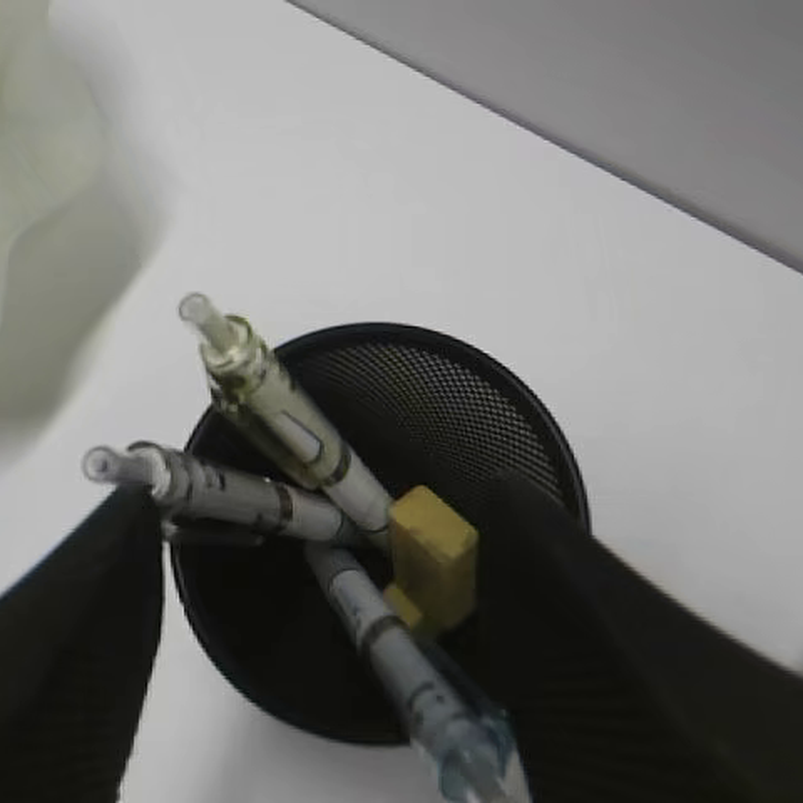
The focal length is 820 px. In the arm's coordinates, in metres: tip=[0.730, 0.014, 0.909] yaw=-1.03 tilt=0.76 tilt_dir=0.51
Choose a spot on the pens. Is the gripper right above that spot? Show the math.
Pens: pixel (278, 417)
Spot straight below the gripper: (311, 578)
Offset right in the image ≈ -0.007 m
Offset up in the image ≈ 0.027 m
Image right, in the arm's axes = (cos(yaw), sin(yaw)) = (cos(-1.03), sin(-1.03)) = (0.515, -0.857)
Image up, in the arm's axes = (-sin(yaw), cos(yaw)) = (0.857, 0.515)
Move = offset right · image right + offset up · image up = -0.007 · (0.515, -0.857) + 0.027 · (0.857, 0.515) = (0.020, 0.020) m
Target = tip + move = (0.730, 0.014) + (0.020, 0.020) = (0.750, 0.034) m
Length of the move = √(0.020² + 0.020²) = 0.028 m
Lined up (within 0.02 m)? 0.028 ≥ 0.02, so no
